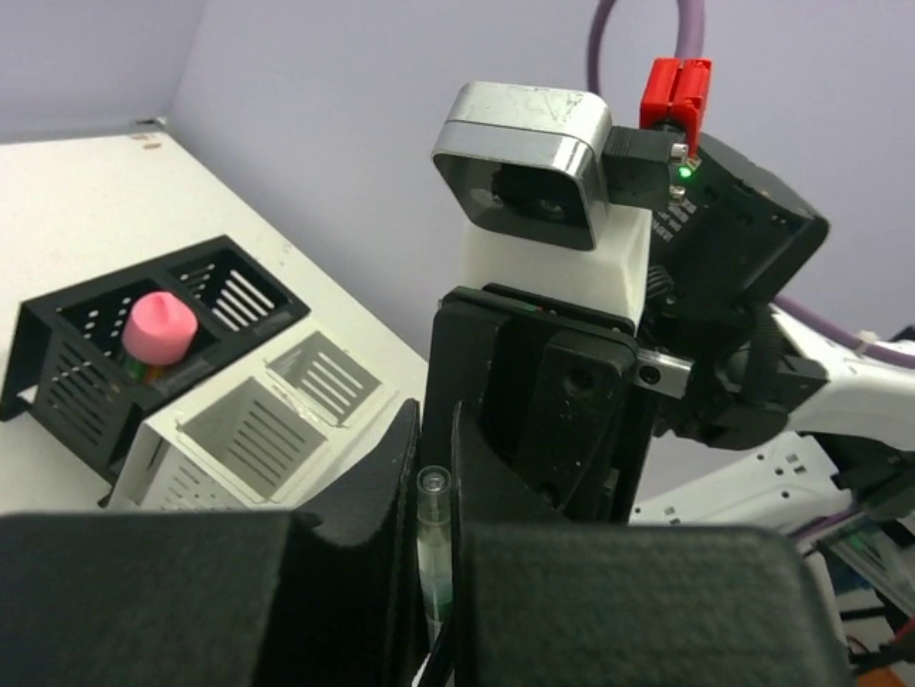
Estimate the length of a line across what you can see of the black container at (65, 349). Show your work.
True size: about 20.5 cm
Opposite edges: (37, 419), (236, 246)
Size in the image = sqrt((236 - 37)^2 + (419 - 246)^2) = 264 px
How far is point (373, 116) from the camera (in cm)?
71.8
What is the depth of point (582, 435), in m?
0.148
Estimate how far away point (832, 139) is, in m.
0.547
